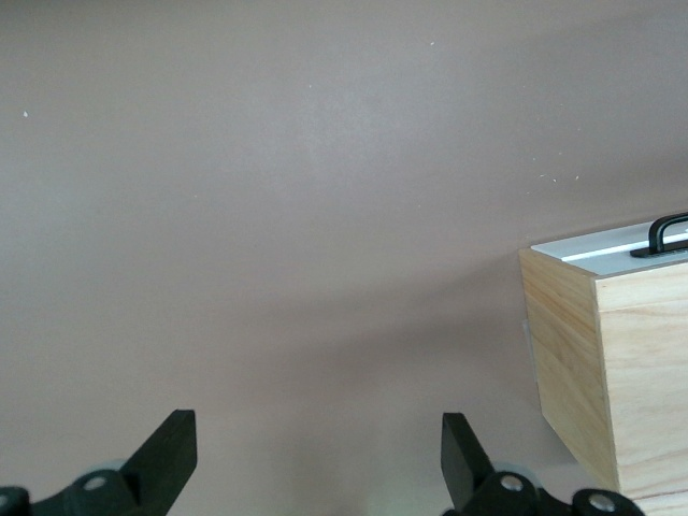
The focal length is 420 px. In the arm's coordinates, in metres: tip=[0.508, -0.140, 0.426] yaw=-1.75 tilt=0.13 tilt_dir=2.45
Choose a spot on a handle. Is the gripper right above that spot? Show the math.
Handle: at (656, 235)
Going straight down, the gripper lands at: (359, 245)
Offset right in the picture ≈ 0.314 m
Offset up in the picture ≈ 0.029 m
Picture right, in the arm's axes = (cos(yaw), sin(yaw)) = (cos(-1.75), sin(-1.75)) = (-0.178, -0.984)
Picture up, in the arm's axes = (-sin(yaw), cos(yaw)) = (0.984, -0.178)
Move = offset right × picture right + offset up × picture up = 0.314 × (-0.178, -0.984) + 0.029 × (0.984, -0.178) = (-0.027, -0.314) m
New position = tip + move = (0.508, -0.140) + (-0.027, -0.314) = (0.481, -0.454) m
Length of the move = √((-0.027)² + (-0.314)²) = 0.315 m
Lined up (within 0.02 m)? 0.315 ≥ 0.02, so no
